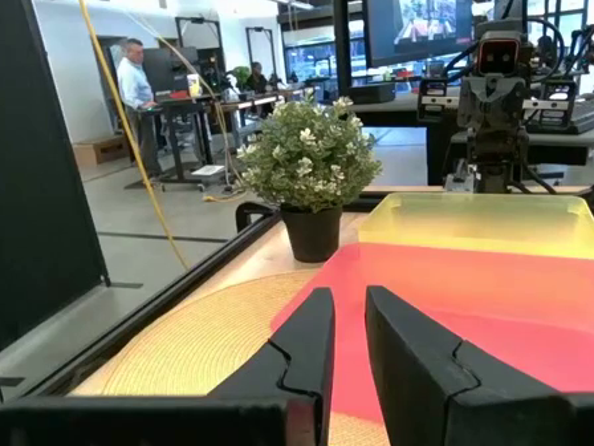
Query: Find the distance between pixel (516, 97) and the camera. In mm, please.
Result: I'd say 504 mm.
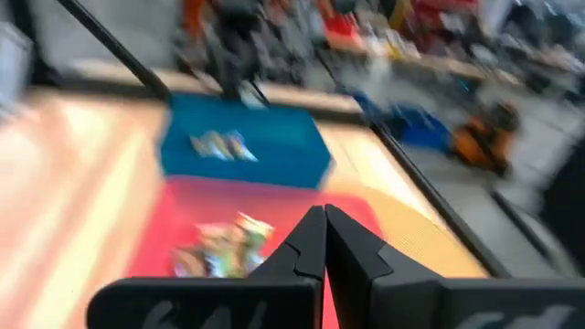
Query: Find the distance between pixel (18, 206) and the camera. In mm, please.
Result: I'd say 341 mm.
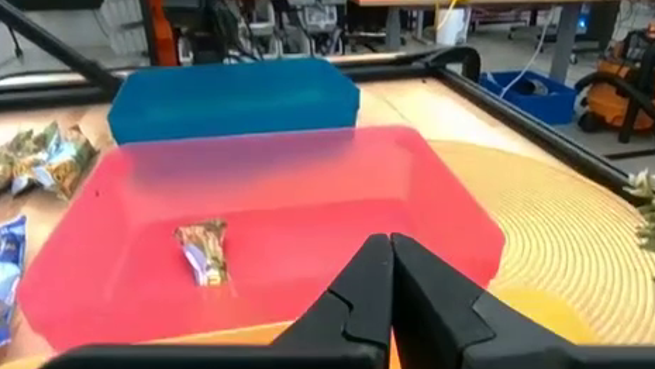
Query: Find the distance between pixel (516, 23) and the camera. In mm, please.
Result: I'd say 3909 mm.
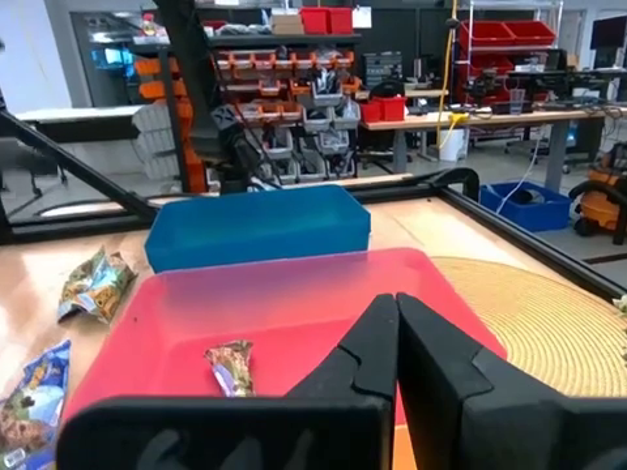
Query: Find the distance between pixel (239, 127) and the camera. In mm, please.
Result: I'd say 668 mm.
